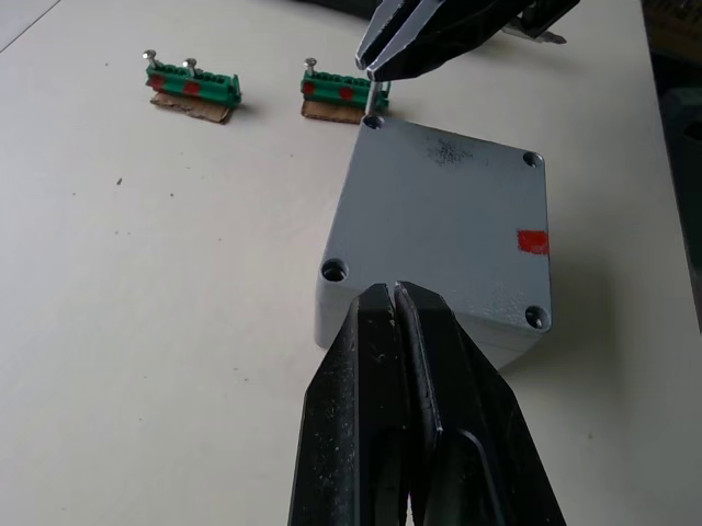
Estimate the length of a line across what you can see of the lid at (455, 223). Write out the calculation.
Physical span ≈ 7.1 cm
Opposite edges: (340, 197), (547, 245)
Span in the image = sqrt((547 - 340)^2 + (245 - 197)^2) = 212 px
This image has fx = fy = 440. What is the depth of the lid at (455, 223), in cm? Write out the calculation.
Distance = focal length * physical span / span in the image = 440 * 7.1 / 212 = 14.7 cm
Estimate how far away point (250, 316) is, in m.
0.180
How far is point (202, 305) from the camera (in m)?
0.180
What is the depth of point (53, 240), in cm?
18.6
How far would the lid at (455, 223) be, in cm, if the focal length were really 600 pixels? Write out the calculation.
Distance = focal length * physical span / span in the image = 600 * 7.1 / 212 = 20.1 cm
